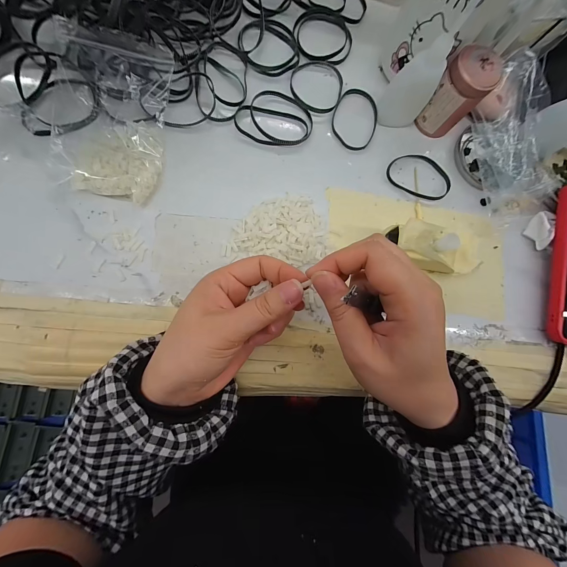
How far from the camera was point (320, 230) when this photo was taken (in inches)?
10.14

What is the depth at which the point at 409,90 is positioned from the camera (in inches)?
9.75

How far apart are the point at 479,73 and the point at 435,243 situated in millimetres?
153

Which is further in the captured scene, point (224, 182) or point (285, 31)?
point (285, 31)

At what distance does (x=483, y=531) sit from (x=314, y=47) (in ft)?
1.590

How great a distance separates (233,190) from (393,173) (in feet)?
0.555

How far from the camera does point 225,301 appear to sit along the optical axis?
187 millimetres

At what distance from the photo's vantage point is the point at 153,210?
9.53 inches

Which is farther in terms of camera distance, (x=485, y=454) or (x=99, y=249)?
(x=99, y=249)

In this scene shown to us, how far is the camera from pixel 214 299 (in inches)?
7.19

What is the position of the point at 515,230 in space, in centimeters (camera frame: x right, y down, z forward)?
(25.7, -5.8, 28.8)

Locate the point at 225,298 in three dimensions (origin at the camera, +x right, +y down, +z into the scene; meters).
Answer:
(-0.041, 0.011, 0.187)

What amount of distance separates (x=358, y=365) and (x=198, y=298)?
0.112m

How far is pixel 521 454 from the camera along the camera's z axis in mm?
391

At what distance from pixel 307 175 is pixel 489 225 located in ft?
0.642

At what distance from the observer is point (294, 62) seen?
276 mm

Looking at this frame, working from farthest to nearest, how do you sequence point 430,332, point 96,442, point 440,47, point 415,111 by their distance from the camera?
point 415,111
point 440,47
point 96,442
point 430,332

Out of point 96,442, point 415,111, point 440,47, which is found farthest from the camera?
point 415,111

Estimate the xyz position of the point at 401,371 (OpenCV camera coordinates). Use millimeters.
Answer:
(67, 50, 148)

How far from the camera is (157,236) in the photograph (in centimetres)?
24.1

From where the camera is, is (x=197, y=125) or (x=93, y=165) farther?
(x=197, y=125)

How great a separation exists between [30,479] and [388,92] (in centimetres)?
49.2

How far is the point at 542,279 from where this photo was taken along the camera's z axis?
282mm
